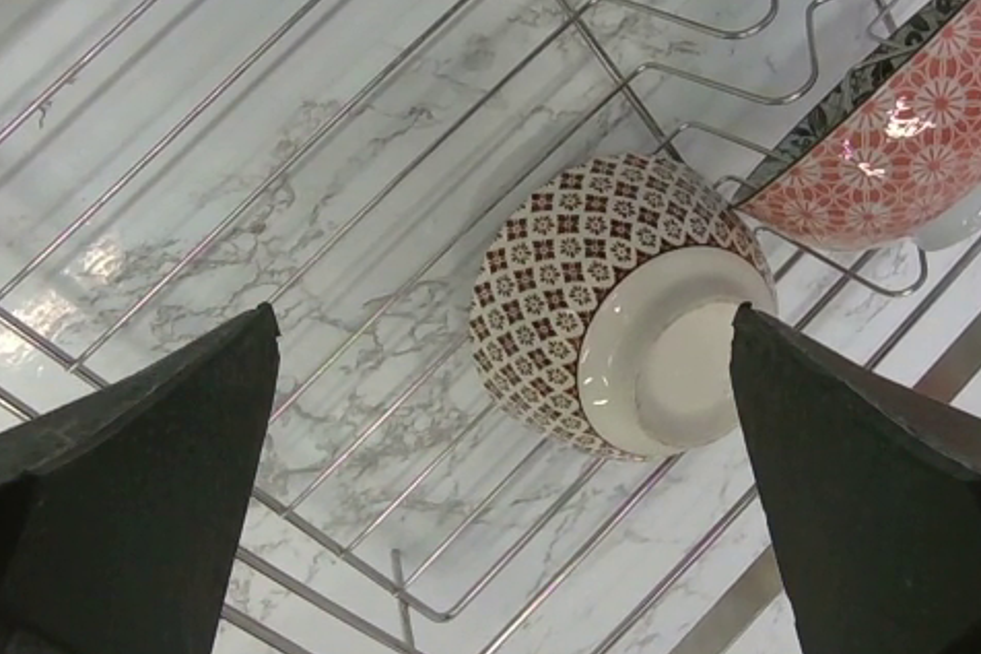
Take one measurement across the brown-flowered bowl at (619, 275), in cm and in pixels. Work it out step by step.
Physical span ~ 10.4 cm
Opposite edges: (576, 446), (669, 160)
Span in pixels = sqrt((669 - 576)**2 + (446 - 160)**2) = 301 px
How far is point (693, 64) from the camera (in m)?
0.326
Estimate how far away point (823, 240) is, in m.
0.255
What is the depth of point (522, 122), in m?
0.305
